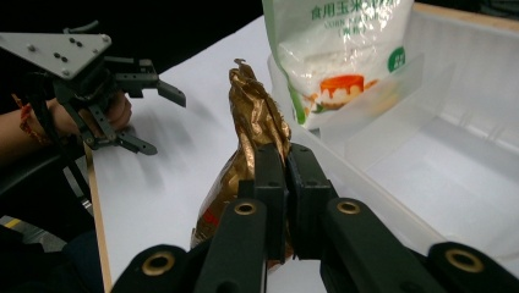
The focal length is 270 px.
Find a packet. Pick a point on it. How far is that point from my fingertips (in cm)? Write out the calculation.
Where the fingertips would meet: pixel (280, 162), depth ≈ 11.2 cm
Packet: pixel (336, 39), depth ≈ 24.5 cm
Ahead = object depth − fingertip depth = 24.5 − 11.2 = 13.3 cm
Right of the fingertips ≈ 6.2 cm
Down from the fingertips ≈ -10.6 cm
Distance = √(ahead² + right² + down²) = √(13.3² + 6.2² + (-10.6)²) = 18.1 cm
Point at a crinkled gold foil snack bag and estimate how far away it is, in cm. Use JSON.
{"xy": [262, 127], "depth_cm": 11.9}
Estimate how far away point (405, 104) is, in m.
0.22
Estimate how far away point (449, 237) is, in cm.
20.0
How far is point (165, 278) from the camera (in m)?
0.05
